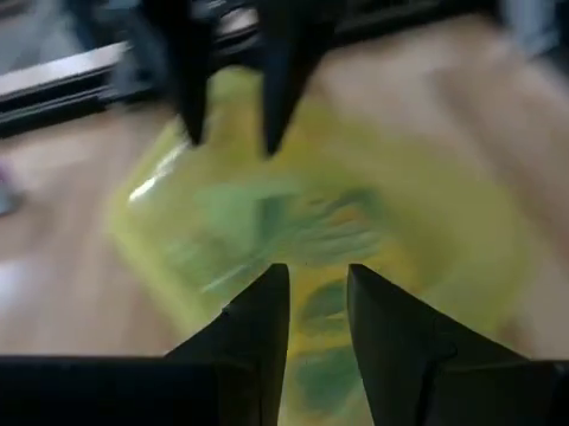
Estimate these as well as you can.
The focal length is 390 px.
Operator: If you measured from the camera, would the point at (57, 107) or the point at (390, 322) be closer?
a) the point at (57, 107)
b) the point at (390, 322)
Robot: b)
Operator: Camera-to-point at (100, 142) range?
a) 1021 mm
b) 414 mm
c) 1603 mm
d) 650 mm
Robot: b)
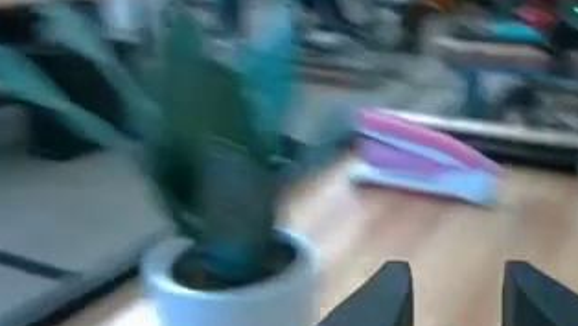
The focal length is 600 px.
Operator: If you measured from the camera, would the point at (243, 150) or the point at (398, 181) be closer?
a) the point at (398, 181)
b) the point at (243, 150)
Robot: b)
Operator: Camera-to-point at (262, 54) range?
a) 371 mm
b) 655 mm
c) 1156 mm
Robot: a)
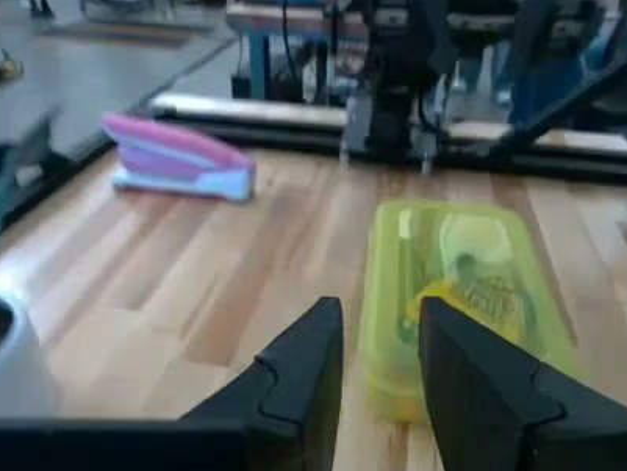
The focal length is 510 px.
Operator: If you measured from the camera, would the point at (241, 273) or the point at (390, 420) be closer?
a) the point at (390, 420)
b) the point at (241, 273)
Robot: a)
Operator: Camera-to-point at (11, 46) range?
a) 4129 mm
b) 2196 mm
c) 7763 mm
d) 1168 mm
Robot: a)
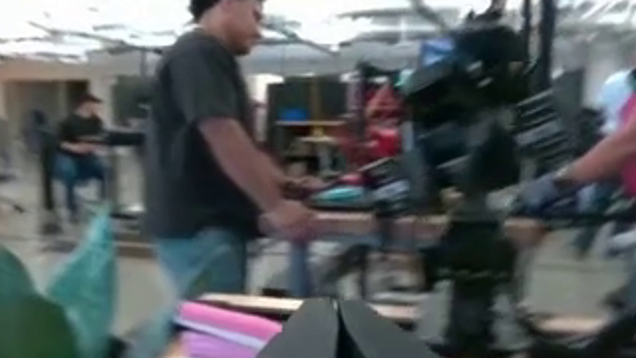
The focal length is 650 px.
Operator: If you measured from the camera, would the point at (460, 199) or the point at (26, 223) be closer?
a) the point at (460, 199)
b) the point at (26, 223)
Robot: a)
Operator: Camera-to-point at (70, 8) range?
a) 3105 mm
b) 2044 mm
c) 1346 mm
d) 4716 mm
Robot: d)
